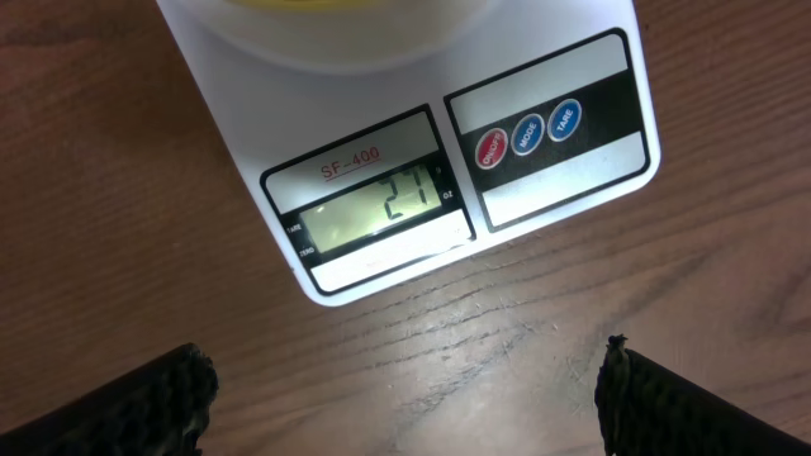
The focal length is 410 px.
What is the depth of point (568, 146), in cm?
15.5
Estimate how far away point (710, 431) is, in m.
0.065
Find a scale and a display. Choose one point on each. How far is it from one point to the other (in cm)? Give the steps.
Scale: pixel (418, 156), depth ~ 15.2 cm
Display: pixel (401, 196), depth ~ 15.7 cm
Offset across the image ~ 1.6 cm
Depth offset = 15.7 - 15.2 = 0.5 cm
Distance = sqrt(offset across the image**2 + depth offset**2) = sqrt(1.6**2 + 0.5**2) = 1.7 cm
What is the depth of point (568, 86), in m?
0.148
